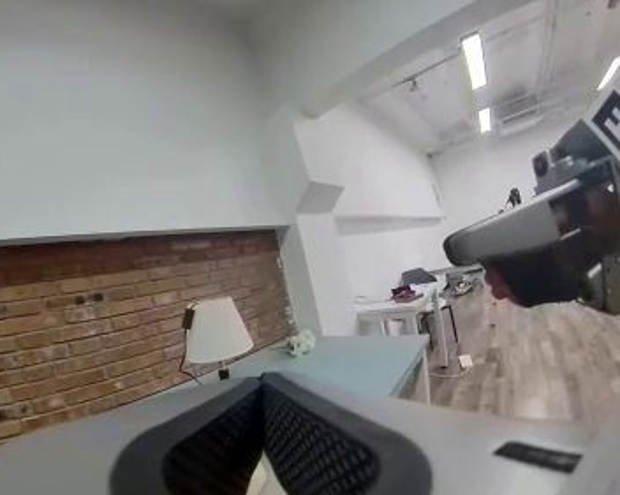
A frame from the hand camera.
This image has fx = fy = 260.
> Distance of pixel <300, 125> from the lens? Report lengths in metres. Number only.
1.463
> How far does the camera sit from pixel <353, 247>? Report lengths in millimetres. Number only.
2288
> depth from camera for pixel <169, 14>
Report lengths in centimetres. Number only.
109.3
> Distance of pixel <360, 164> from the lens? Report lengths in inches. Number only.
100.0
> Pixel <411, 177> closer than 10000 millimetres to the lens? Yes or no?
Yes.
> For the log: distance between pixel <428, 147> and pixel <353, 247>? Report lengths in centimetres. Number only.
377.6
